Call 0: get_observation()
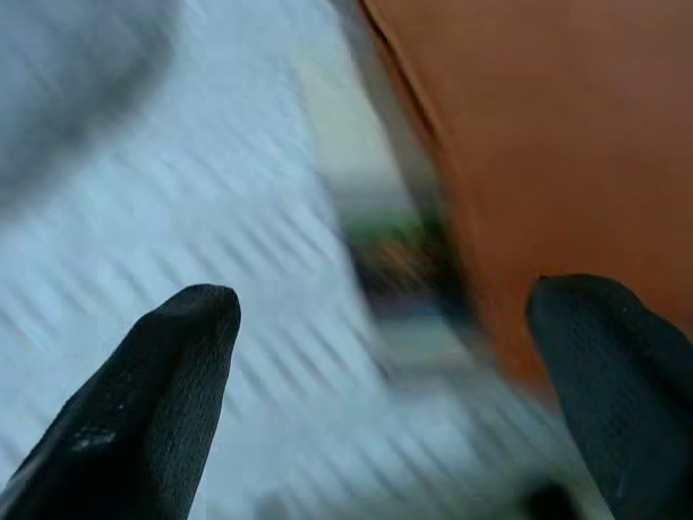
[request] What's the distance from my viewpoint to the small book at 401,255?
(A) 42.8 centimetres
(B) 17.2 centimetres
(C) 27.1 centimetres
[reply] (C) 27.1 centimetres
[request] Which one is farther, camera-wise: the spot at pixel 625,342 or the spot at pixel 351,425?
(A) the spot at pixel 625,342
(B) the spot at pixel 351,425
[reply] (B) the spot at pixel 351,425
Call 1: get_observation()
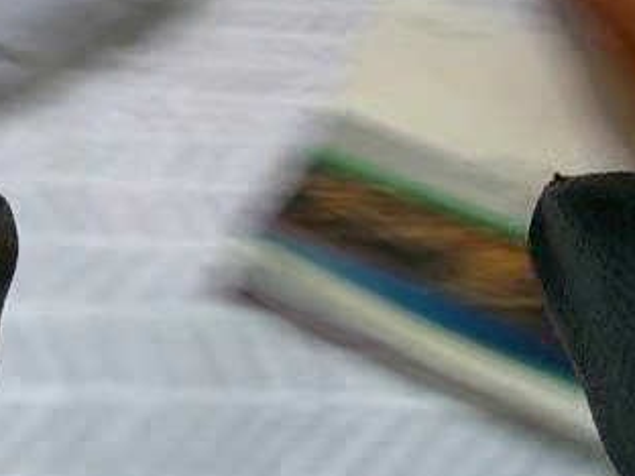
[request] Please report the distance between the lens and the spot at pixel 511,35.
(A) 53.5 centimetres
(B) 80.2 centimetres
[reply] (A) 53.5 centimetres
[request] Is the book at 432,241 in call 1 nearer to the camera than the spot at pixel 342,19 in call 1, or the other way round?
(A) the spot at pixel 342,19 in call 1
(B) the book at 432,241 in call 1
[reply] (B) the book at 432,241 in call 1
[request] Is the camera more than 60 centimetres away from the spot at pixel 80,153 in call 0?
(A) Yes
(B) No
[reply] (B) No
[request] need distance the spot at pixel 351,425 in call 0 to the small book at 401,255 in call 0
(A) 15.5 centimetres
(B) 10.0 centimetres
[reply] (B) 10.0 centimetres
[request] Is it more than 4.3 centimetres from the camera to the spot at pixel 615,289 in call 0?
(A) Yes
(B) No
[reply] (A) Yes
